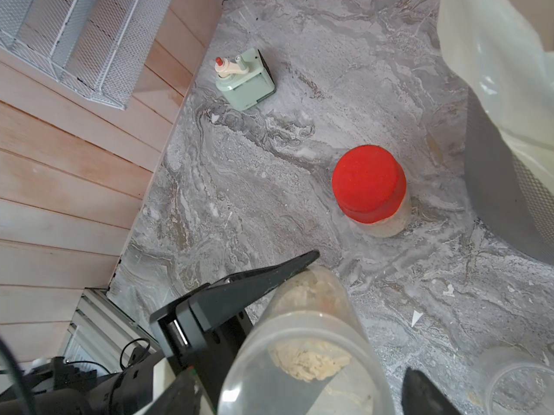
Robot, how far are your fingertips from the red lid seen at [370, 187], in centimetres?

20.8 centimetres

